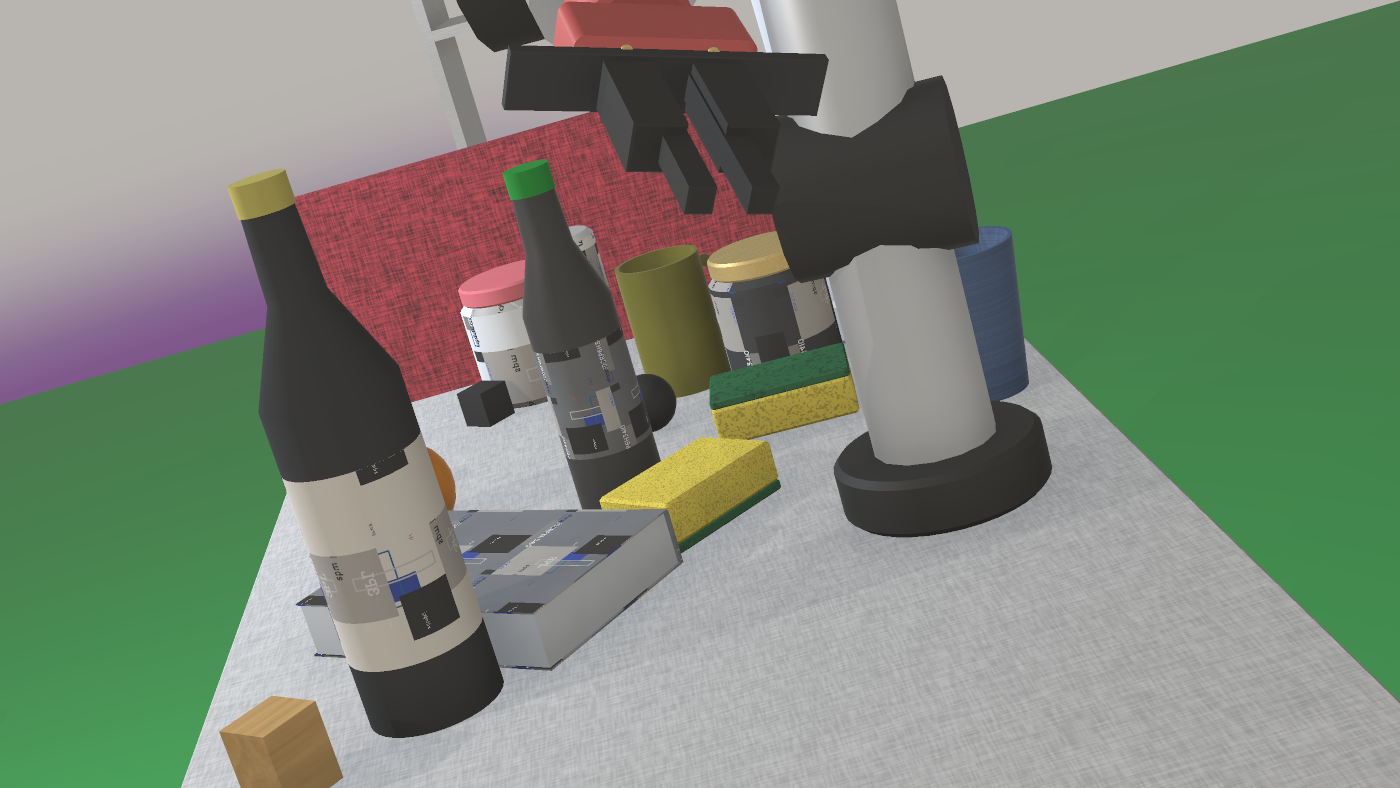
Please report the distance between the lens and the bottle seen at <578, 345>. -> Somewhere near 4.0 feet.
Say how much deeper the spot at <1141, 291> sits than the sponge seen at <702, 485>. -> Roughly 9.0 feet farther from the camera.
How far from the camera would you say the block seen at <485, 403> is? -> Roughly 5.0 feet.
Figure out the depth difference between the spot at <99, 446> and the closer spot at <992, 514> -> Roughly 13.2 feet.
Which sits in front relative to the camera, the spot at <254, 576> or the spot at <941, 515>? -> That's the spot at <941, 515>.
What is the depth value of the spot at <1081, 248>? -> I'd estimate 14.2 feet.
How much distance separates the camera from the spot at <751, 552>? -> Depth: 3.7 feet.
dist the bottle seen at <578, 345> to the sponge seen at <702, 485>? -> Roughly 0.4 feet.
